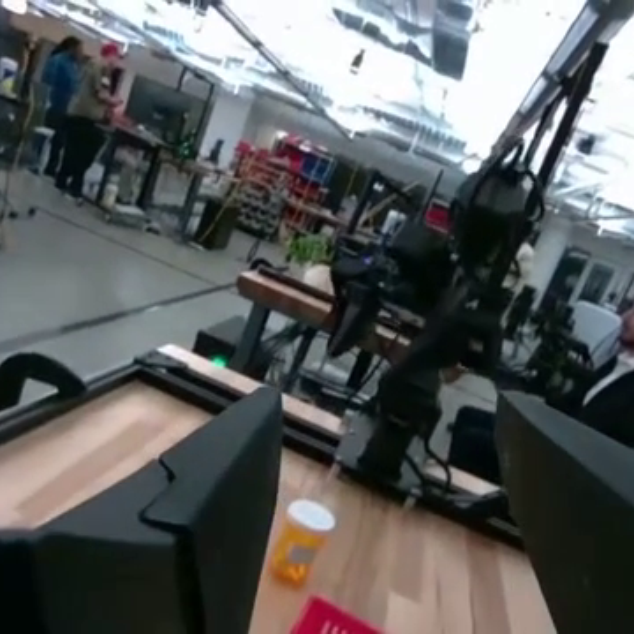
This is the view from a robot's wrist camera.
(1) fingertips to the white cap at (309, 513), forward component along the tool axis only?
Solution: About 33.8 cm.
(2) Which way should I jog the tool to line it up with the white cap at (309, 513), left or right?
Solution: For the white cap at (309, 513), it's left.
